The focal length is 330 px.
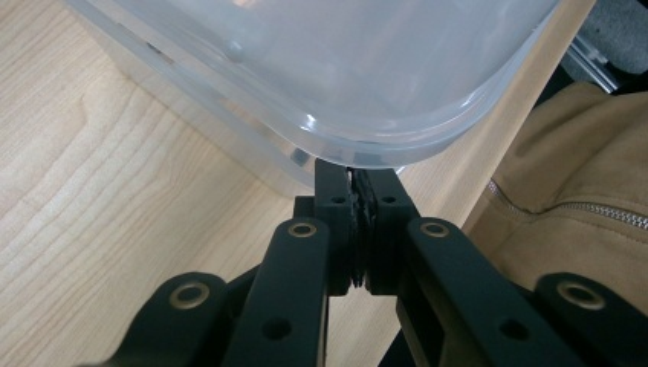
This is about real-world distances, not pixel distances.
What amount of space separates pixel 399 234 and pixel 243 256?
15.2 cm

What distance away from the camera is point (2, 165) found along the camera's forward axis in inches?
7.55

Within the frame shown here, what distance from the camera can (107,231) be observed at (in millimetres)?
199

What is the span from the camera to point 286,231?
0.254ft

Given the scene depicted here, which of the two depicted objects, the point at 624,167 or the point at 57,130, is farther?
the point at 624,167

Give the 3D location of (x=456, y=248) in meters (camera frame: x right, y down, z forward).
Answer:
(0.028, 0.014, 0.070)

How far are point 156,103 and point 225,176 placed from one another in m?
0.065

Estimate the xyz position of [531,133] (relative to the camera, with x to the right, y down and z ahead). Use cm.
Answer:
(19.9, -4.8, 31.7)

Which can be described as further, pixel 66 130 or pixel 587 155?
pixel 587 155

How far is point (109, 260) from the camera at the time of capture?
19.8 cm

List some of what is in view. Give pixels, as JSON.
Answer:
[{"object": "box", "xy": [344, 69]}]

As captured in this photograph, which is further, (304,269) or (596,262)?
(596,262)

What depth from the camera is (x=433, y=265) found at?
0.065 m

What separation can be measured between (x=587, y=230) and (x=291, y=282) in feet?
0.803

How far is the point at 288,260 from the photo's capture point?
6.7cm

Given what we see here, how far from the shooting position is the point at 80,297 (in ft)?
0.630

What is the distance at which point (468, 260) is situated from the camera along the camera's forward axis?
6.6 cm

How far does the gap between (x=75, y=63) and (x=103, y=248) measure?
0.117 m
